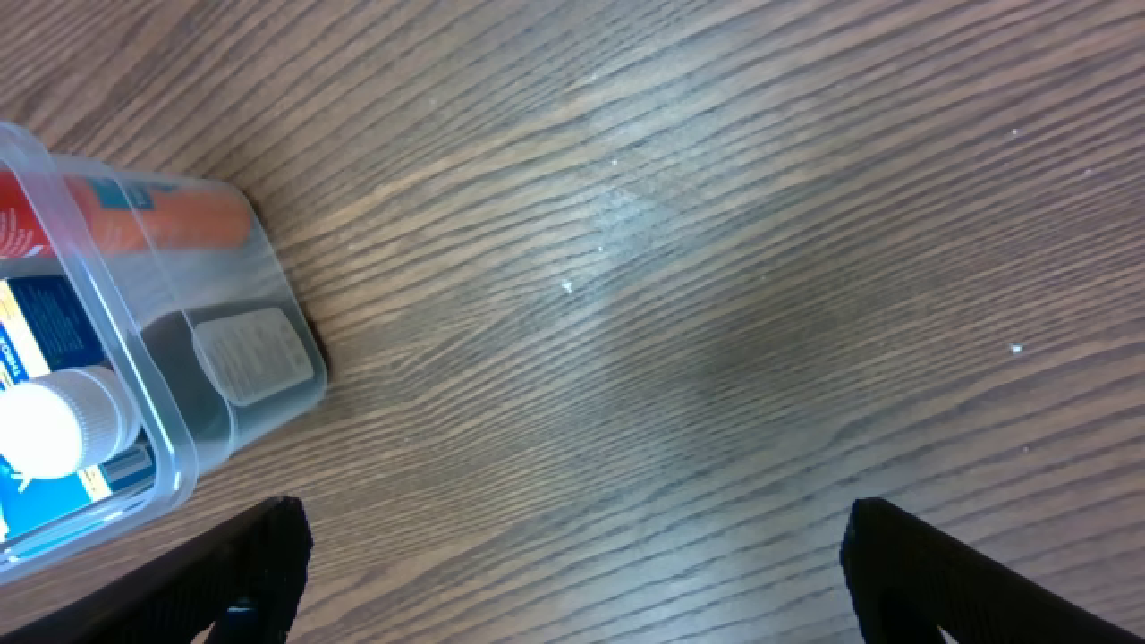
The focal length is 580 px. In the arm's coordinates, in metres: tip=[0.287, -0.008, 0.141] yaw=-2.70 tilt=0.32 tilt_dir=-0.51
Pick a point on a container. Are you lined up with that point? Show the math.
Container: pixel (176, 278)
Spot straight below the gripper: (637, 343)
Error right in the image ~ -0.162 m
Error up in the image ~ 0.029 m
Image right, in the arm's axes = (cos(yaw), sin(yaw)) = (cos(-2.70), sin(-2.70)) = (-0.904, -0.427)
Image up, in the arm's axes = (-sin(yaw), cos(yaw)) = (0.427, -0.904)
Move = error right * image right + error up * image up = -0.162 * (-0.904, -0.427) + 0.029 * (0.427, -0.904) = (0.159, 0.043) m
New position = tip + move = (0.287, -0.008) + (0.159, 0.043) = (0.446, 0.035) m
Length of the move = sqrt(0.159**2 + 0.043**2) = 0.165 m
Lined up (within 0.02 m)? 0.165 >= 0.02, so no
